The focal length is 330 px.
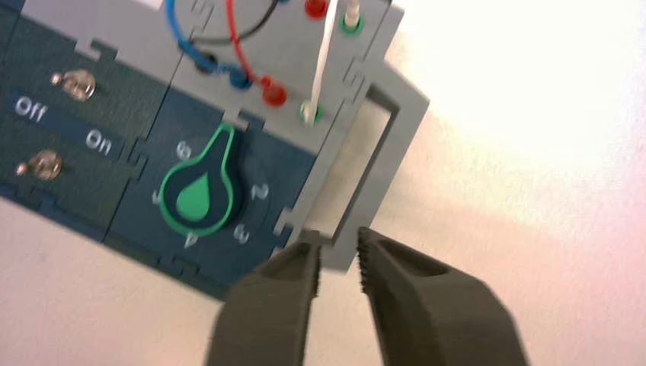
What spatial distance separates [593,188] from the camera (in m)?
0.279

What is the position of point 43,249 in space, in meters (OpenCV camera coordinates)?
(-0.252, 0.062, 0.292)

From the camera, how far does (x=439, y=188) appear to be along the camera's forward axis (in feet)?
0.922

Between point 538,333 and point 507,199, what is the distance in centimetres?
12.6

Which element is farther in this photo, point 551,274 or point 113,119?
point 551,274

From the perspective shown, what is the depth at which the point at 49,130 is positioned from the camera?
187mm

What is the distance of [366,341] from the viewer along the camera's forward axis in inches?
11.46

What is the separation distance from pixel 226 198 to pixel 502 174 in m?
0.233

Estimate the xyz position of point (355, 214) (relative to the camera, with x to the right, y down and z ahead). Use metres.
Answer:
(0.021, 0.020, 0.196)

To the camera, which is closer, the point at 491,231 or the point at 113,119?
the point at 113,119

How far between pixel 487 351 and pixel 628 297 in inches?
12.85

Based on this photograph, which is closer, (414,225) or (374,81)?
(374,81)

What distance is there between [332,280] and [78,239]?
23.2cm

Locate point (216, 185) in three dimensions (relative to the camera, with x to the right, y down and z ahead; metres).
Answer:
(-0.057, 0.002, 0.176)

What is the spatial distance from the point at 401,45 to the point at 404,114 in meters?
0.113

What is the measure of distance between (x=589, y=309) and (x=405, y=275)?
0.306 metres

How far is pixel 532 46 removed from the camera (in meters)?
0.272

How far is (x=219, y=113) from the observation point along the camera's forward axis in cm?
18.5

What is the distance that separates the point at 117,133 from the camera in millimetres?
187

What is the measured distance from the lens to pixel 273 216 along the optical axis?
19.0cm

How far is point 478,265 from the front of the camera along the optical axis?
0.285 m
